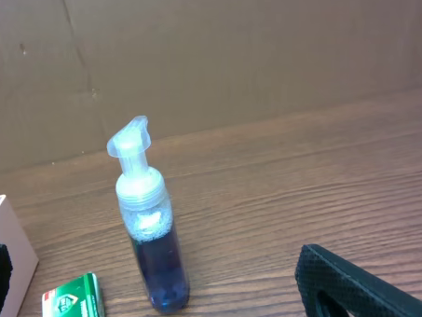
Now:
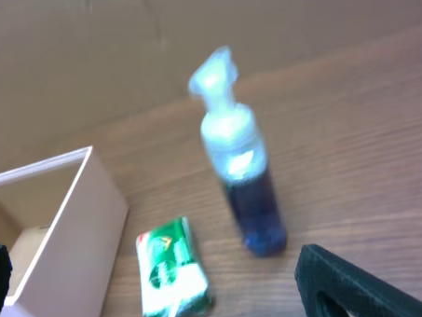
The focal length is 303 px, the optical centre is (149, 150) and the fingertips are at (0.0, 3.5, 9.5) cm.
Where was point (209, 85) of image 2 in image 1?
[125, 149]
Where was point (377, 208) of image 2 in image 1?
[263, 267]
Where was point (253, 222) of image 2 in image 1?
[159, 279]
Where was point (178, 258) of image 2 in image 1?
out of view
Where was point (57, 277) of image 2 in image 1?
out of view
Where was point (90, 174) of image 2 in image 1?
out of view
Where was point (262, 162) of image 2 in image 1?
[167, 223]
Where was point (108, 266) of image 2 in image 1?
out of view
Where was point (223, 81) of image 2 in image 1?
[138, 147]
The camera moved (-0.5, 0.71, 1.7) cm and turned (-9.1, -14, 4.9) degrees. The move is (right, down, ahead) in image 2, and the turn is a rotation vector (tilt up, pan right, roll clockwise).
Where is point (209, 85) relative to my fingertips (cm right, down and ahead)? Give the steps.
Same point in image 1: (125, 149)
Lens distortion: small
With the camera's turn undone = (125, 149) rotated by (9.1, 14, -4.9) degrees = (198, 99)
Parallax in y = 99 − 85 = 14 px
Pixels from centre = 99 − 150 = -51 px
Depth = (focal length × move down − pixels from centre × move ahead) ÷ parallax = (303 × 0.71 − (-51) × 1.7) ÷ 14 = (215.13 − (-86.7)) ÷ 14 = 301.83 ÷ 14 = 21.6 cm
Right of the camera = (x − centre x) × depth ÷ focal length = (209 − 149) × 21.6 ÷ 303 = 4.3 cm
Down from the camera = (y − centre y) × depth ÷ focal length = (85 − 150) × 21.6 ÷ 303 = -4.6 cm
From the fingertips = (right, down, depth) − fingertips = (4.3, -4.6, 21.6) − (0.0, 3.5, 9.5) = (4.3, -8.1, 12.1) cm
Would closing now pinch that exact spot? no
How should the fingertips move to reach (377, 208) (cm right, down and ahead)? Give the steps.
Same point in image 1: (263, 267)
Lens distortion: small, but the shift is too small to rely on once the turn is undone
Depth by eye ≈ 26.2 cm
Right of the camera ≈ 20.0 cm
Down from the camera ≈ 5.0 cm
From the fingertips = (right, down, depth) − fingertips = (20.0, 5.0, 26.2) − (0.0, 3.5, 9.5) = (20.0, 1.5, 16.7) cm
Would closing now pinch that exact spot? no
